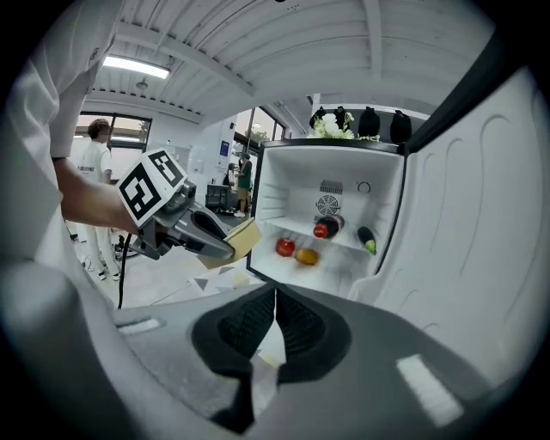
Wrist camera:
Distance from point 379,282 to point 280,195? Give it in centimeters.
42.7 centimeters

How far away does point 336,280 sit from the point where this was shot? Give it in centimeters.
42.1 centimeters

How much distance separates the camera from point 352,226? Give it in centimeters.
45.8 centimeters

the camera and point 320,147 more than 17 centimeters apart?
Yes

